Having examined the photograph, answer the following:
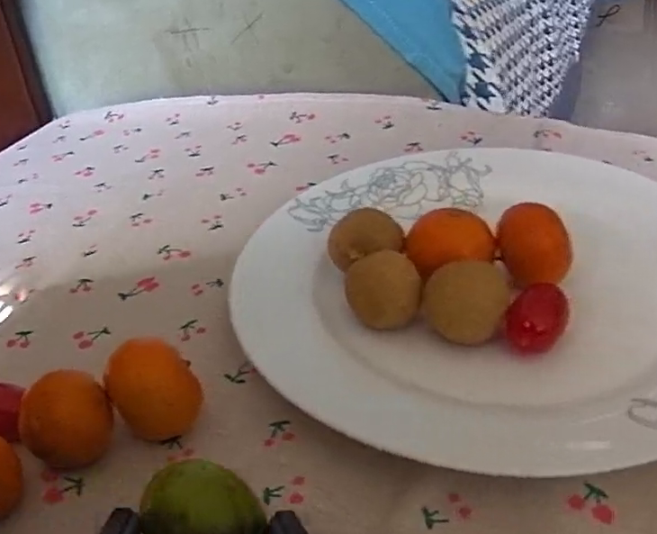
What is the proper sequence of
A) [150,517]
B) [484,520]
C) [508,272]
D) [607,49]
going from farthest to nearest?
[607,49] > [508,272] > [484,520] > [150,517]

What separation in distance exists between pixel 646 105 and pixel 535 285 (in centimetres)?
135.2

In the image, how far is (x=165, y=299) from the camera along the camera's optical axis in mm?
274

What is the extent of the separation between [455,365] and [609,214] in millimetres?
121

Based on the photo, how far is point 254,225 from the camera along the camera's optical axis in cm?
32.2

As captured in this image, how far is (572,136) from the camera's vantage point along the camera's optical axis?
14.41 inches

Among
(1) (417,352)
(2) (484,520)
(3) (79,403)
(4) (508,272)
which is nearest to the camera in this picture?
(2) (484,520)

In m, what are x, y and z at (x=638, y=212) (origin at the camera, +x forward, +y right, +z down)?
(0.275, 0.138, -0.028)

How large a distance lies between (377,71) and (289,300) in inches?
8.70

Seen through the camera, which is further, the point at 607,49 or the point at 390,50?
the point at 607,49

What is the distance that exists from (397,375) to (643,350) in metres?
0.086

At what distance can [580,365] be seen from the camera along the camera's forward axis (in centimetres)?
20.8

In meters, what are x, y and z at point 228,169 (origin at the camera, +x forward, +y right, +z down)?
(0.379, -0.056, -0.056)

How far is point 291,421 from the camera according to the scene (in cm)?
20.7

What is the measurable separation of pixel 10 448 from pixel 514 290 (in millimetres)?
182

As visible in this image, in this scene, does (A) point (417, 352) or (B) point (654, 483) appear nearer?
(B) point (654, 483)

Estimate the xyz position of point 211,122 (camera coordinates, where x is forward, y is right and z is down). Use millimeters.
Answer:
(445, -77, -99)

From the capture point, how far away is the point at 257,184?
361mm

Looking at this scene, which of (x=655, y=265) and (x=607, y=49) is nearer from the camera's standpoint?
(x=655, y=265)

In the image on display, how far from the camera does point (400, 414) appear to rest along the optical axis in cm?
18.8

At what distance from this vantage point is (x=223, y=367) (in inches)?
9.13

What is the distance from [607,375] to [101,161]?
335mm

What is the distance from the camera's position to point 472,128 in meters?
0.384
